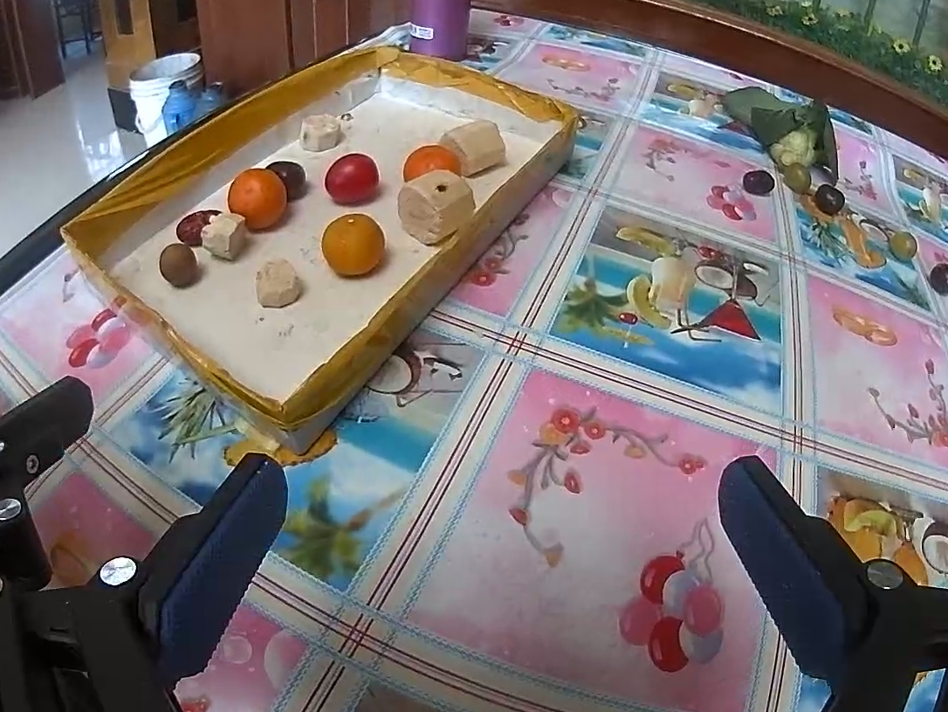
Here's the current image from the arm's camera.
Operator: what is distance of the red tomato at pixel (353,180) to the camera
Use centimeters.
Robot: Somewhere near 30.6 cm.
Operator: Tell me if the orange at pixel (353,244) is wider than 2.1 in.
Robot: no
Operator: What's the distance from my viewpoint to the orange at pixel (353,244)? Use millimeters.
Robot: That's 256 mm.
